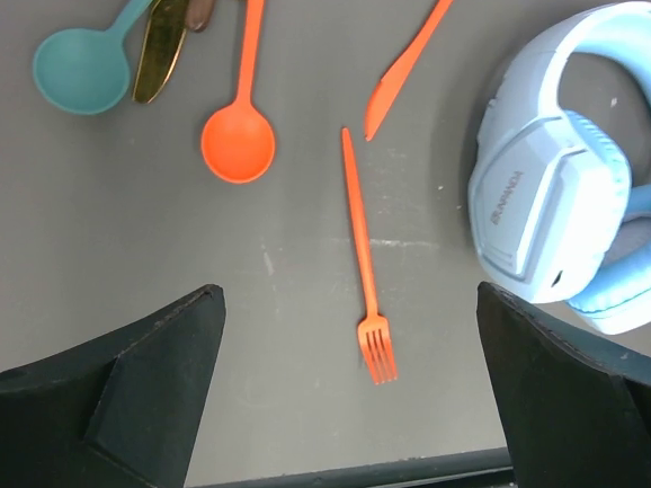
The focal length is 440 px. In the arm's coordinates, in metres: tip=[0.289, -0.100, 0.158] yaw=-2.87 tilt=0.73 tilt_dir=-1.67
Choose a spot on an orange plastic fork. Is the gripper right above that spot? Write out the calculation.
Orange plastic fork: at (374, 329)
Going straight down, the gripper lands at: (283, 224)
Offset right in the image ~ 0.063 m
Offset up in the image ~ -0.081 m
Image right, in the arm's axes = (cos(yaw), sin(yaw)) = (cos(-2.87), sin(-2.87)) = (-0.963, -0.268)
Image up, in the arm's axes = (-sin(yaw), cos(yaw)) = (0.268, -0.963)
Move = offset right * image right + offset up * image up = 0.063 * (-0.963, -0.268) + (-0.081) * (0.268, -0.963) = (-0.082, 0.061) m
Goal = tip + move = (0.289, -0.100) + (-0.082, 0.061) = (0.207, -0.039) m
Length of the move = sqrt((-0.082)**2 + 0.061**2) = 0.102 m
Lined up (within 0.02 m)? 0.102 >= 0.02, so no
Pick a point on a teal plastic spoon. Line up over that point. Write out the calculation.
Teal plastic spoon: at (81, 68)
Going straight down, the gripper lands at: (283, 224)
Offset right in the image ~ -0.103 m
Offset up in the image ~ 0.089 m
Image right, in the arm's axes = (cos(yaw), sin(yaw)) = (cos(-2.87), sin(-2.87)) = (-0.963, -0.268)
Image up, in the arm's axes = (-sin(yaw), cos(yaw)) = (0.268, -0.963)
Move = offset right * image right + offset up * image up = -0.103 * (-0.963, -0.268) + 0.089 * (0.268, -0.963) = (0.123, -0.058) m
Goal = tip + move = (0.289, -0.100) + (0.123, -0.058) = (0.412, -0.158) m
Length of the move = sqrt(0.123**2 + (-0.058)**2) = 0.136 m
Lined up before the move (within 0.02 m)? 0.136 >= 0.02, so no
